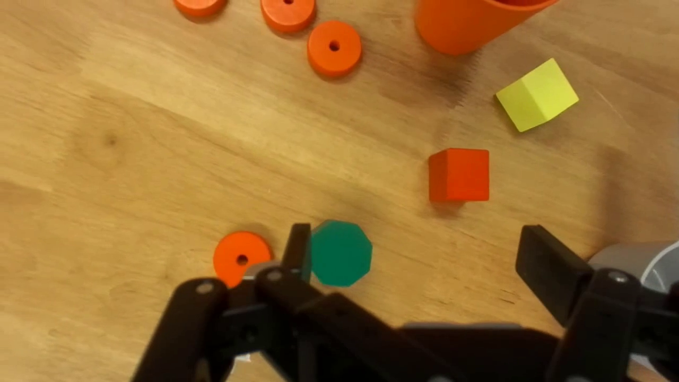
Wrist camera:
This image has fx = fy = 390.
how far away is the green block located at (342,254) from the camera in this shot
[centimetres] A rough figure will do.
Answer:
22 centimetres
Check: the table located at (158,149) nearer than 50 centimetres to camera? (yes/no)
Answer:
yes
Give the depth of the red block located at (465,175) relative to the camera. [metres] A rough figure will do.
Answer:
0.24 metres
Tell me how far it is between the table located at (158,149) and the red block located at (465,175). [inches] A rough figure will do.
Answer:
8 inches
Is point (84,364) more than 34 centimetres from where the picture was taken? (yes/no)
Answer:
no
